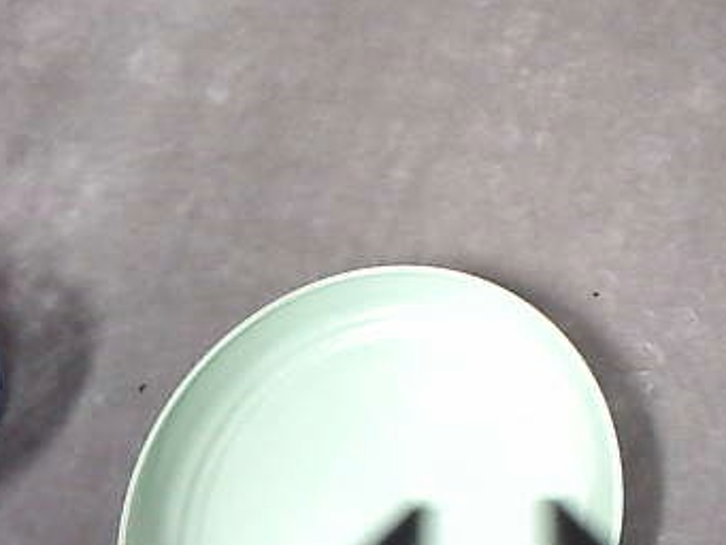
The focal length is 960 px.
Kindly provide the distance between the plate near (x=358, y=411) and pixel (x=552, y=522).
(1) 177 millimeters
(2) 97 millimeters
2

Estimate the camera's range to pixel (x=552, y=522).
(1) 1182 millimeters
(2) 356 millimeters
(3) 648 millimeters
2

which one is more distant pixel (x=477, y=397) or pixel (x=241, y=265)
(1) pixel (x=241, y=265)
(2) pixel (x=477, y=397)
1

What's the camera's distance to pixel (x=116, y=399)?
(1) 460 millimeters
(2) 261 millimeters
1

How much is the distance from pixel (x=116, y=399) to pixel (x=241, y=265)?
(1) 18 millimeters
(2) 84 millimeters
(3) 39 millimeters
2

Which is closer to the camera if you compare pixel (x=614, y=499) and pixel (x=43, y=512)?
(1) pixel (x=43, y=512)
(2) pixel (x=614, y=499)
2

